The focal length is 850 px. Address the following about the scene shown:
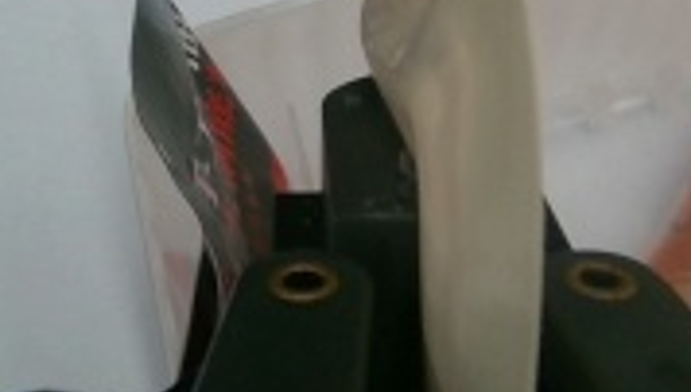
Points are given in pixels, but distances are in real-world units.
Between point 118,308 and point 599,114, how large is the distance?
172 mm

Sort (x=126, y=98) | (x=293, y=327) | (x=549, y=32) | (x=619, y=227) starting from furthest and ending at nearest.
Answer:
(x=126, y=98) > (x=619, y=227) > (x=549, y=32) > (x=293, y=327)

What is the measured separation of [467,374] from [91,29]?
0.950 feet

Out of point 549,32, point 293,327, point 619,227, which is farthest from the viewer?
point 619,227

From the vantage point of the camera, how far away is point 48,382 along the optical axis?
0.864 ft

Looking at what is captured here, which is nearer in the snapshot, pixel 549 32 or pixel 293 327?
pixel 293 327

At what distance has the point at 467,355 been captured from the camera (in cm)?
7.0

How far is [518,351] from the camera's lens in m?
0.07

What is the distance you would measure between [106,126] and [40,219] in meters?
0.04

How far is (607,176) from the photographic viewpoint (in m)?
0.28

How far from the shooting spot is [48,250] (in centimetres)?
28.3

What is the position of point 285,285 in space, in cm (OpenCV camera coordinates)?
(-0.5, 0.8, 7.6)

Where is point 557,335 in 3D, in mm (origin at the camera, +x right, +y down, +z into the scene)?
(17, 11, 71)

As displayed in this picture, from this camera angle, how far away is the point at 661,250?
0.801 ft

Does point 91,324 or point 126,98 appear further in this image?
point 126,98

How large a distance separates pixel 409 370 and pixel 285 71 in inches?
5.86

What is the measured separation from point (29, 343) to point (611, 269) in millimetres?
230

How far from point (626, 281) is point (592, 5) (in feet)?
0.61

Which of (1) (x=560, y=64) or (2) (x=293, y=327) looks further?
(1) (x=560, y=64)

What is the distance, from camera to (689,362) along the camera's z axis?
0.216ft

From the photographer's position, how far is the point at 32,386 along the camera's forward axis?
10.36 inches

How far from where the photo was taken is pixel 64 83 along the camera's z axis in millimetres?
314

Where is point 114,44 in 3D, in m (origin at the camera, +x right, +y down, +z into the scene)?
(-0.090, -0.059, 0.321)
